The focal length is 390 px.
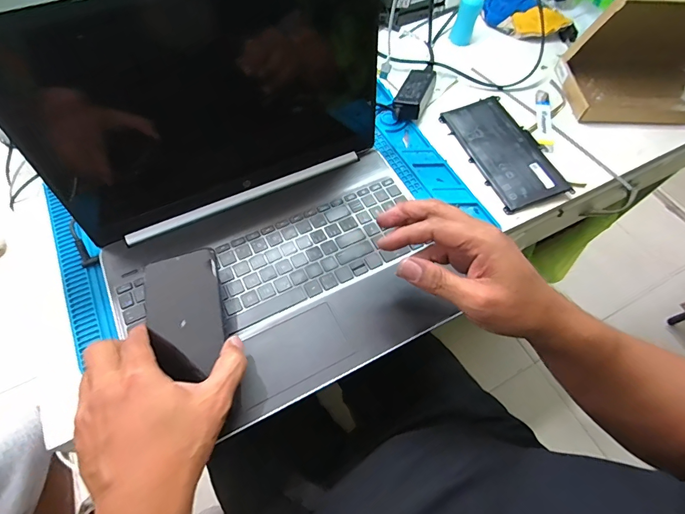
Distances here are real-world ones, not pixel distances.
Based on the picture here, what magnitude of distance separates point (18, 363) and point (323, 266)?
1.117 metres

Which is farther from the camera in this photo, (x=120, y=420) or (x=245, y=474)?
(x=245, y=474)

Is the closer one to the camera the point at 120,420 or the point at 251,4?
the point at 120,420

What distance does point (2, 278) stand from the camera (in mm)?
1188

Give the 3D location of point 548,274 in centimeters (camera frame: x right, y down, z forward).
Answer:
(48.9, 3.9, 95.4)

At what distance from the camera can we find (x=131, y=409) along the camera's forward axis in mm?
272

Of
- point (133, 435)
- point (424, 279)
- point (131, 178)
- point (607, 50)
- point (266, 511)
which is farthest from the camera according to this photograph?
point (607, 50)

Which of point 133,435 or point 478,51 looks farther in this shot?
point 478,51

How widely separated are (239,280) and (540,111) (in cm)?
50.6

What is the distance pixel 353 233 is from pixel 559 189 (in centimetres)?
27.2

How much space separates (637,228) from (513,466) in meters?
1.411

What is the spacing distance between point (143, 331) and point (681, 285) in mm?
1640

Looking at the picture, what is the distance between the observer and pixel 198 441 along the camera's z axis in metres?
0.287

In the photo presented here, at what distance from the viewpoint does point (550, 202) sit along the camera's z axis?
1.659 feet

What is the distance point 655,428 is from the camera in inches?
14.17

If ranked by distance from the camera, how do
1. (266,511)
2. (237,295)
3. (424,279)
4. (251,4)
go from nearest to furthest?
(424,279), (237,295), (266,511), (251,4)

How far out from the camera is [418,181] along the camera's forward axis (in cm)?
51.1

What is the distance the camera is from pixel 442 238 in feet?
1.068

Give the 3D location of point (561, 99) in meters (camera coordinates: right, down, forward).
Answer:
(0.340, -0.247, 0.610)

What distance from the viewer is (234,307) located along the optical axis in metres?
0.404

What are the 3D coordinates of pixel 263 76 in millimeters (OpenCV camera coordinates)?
(-117, -266, 553)

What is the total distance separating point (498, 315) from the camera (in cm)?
30.8

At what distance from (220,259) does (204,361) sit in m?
0.108
